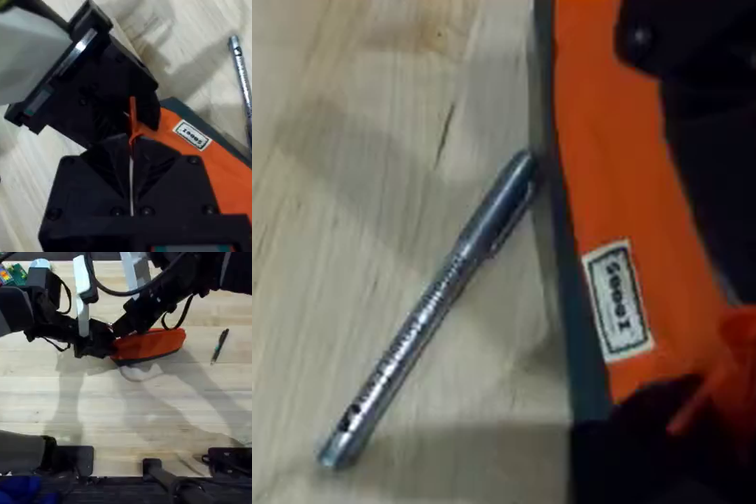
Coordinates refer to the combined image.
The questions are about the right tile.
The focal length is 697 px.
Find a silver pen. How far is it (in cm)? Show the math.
Location: (425, 319)
Opposite edges: (333, 468), (534, 158)
Size in pixels = √((534 − 333)² + (468 − 158)²) = 369 px
Physical size ≈ 14.0 cm
Distance = focal length × physical size ÷ size in pixels = 697 × 14.0 ÷ 369 = 26.4 cm
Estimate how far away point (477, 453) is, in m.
0.258
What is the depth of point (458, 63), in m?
0.296
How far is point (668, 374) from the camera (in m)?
0.176
